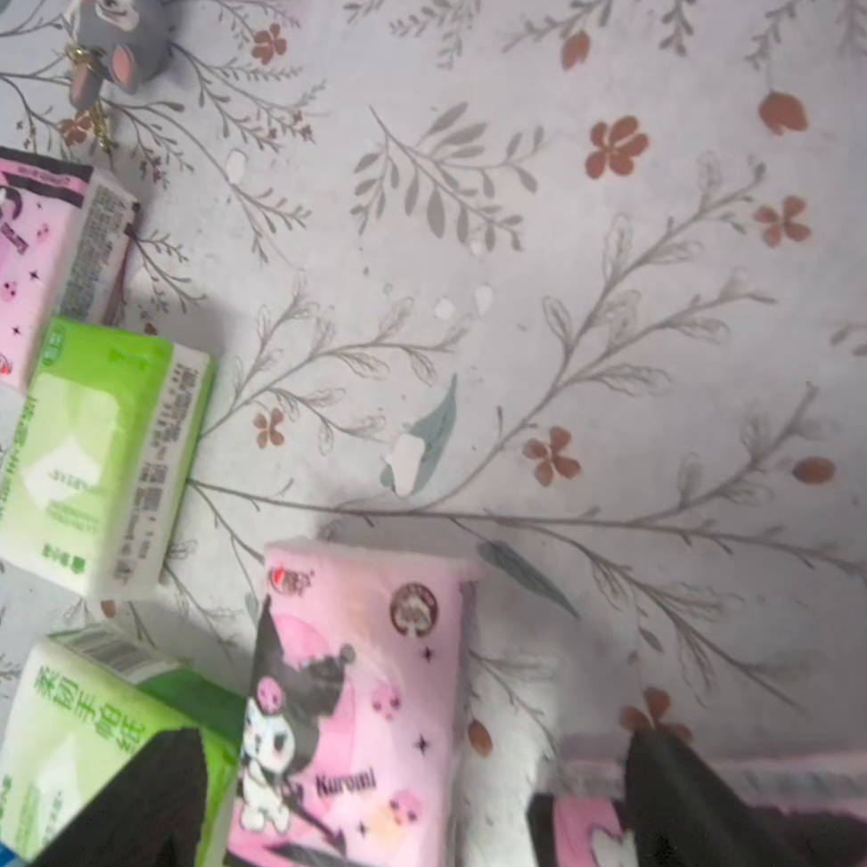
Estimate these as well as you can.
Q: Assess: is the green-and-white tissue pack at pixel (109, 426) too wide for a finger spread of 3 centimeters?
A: yes
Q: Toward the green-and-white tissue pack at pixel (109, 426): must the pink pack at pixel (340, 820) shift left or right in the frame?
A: left
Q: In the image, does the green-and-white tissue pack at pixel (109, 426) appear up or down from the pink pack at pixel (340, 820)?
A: up
